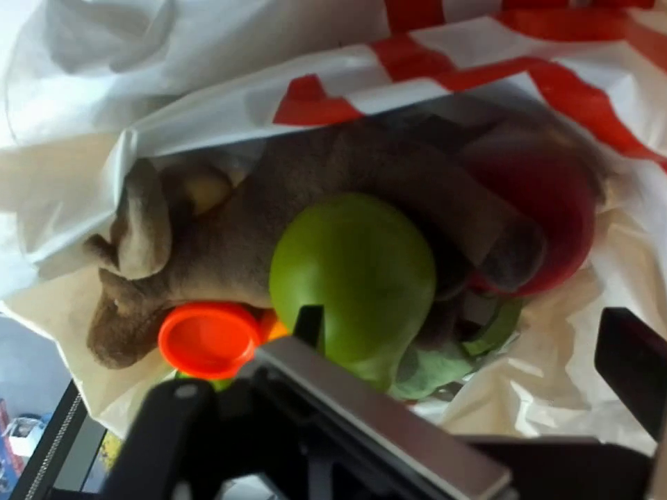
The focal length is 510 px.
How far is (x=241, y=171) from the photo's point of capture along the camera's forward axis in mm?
239

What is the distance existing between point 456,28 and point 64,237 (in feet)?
0.519

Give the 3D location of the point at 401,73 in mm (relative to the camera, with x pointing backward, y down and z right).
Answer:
(-165, -58, 22)

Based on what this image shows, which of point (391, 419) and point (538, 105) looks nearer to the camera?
point (391, 419)

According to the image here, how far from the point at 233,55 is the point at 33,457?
1091 millimetres

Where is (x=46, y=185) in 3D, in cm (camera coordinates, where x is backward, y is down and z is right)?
(-20.4, -2.5, -11.0)

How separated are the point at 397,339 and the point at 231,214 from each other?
0.091m

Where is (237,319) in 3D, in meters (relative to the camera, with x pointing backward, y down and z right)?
(-0.240, 0.032, -0.044)

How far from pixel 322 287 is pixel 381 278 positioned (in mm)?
21

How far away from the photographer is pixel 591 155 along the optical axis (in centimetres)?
21.5

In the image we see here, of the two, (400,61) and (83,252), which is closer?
(400,61)

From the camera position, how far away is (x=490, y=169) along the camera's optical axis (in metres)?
0.209

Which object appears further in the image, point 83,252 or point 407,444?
point 83,252

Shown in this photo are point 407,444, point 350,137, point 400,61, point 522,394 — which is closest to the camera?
point 407,444

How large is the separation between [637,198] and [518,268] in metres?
0.076

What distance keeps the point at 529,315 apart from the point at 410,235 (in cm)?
10.9

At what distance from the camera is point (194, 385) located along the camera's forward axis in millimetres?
107

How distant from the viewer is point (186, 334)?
10.05 inches

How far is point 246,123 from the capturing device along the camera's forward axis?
6.64 inches

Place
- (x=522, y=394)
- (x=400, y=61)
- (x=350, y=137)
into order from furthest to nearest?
(x=522, y=394) → (x=350, y=137) → (x=400, y=61)

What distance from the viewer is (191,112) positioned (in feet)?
0.565

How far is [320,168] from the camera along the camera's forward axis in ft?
0.663

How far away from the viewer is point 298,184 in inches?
8.14
